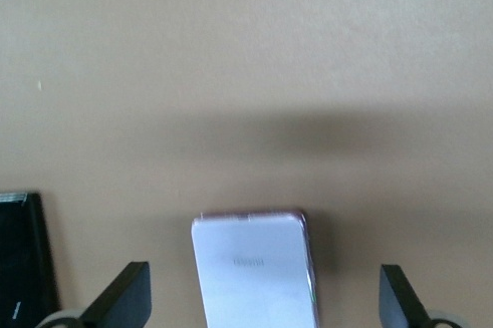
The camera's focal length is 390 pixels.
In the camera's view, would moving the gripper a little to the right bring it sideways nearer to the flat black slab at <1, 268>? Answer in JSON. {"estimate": "no"}
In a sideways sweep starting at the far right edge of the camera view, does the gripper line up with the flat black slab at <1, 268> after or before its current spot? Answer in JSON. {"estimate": "after"}
